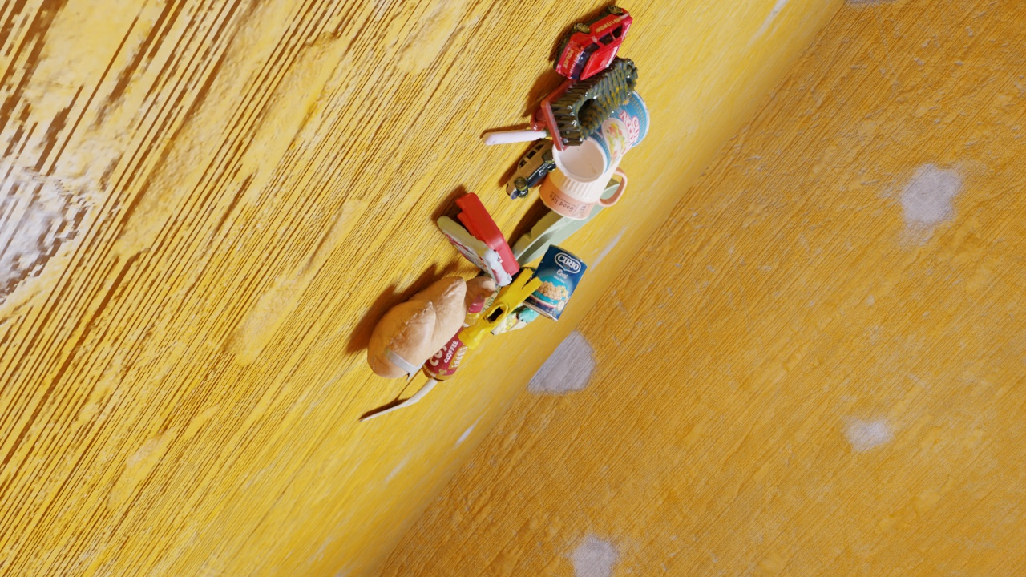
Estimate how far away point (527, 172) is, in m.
0.918
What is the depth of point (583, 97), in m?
0.811
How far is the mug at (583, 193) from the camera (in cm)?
106.2
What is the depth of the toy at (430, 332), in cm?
96.0
